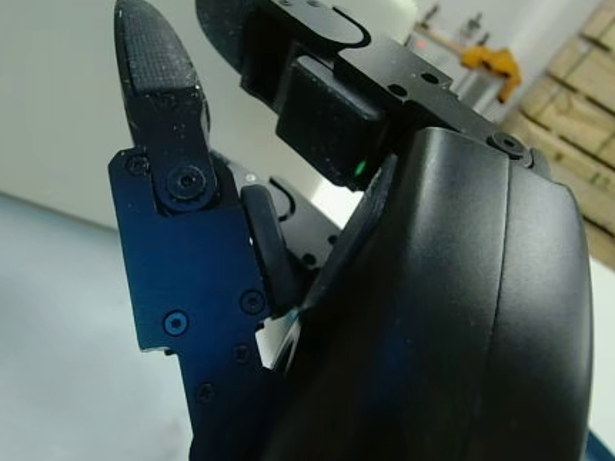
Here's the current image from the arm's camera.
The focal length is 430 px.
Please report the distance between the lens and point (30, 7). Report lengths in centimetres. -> 21.5
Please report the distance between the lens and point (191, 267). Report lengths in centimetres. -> 7.3
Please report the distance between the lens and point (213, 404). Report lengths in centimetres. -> 6.9
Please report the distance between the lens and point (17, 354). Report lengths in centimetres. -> 21.1
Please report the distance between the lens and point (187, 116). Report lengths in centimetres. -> 7.9
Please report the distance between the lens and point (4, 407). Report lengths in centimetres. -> 19.2
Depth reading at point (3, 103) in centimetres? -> 24.4
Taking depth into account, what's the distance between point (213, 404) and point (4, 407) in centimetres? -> 18.4
